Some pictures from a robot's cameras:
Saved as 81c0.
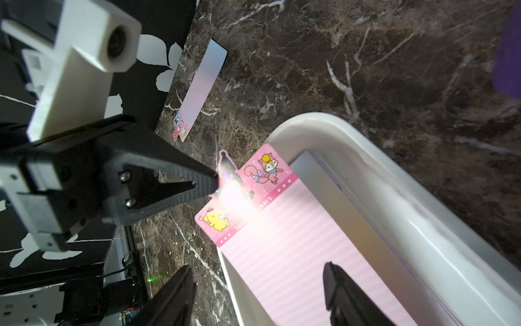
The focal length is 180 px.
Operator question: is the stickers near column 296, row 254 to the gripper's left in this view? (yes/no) no
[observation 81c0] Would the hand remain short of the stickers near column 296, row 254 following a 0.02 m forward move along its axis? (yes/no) yes
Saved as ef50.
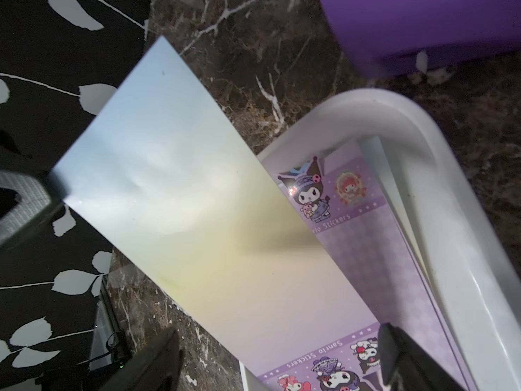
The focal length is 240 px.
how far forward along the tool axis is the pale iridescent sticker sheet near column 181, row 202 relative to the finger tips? 0.042 m
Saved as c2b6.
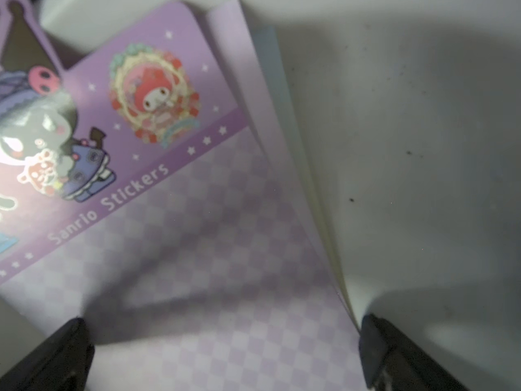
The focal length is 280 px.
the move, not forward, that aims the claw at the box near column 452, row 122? right 0.068 m, up 0.063 m
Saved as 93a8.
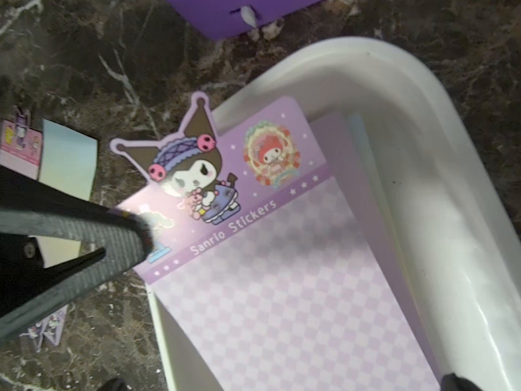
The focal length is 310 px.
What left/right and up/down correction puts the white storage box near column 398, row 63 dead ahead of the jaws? right 0.041 m, up 0.081 m
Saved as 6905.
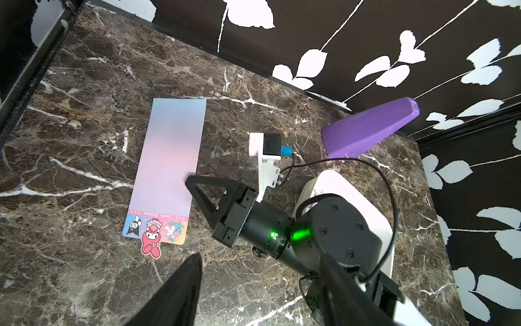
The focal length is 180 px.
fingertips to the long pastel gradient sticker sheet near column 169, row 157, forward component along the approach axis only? 0.235 m
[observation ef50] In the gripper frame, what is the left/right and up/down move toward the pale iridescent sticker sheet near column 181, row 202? left 0.049 m, up 0.034 m
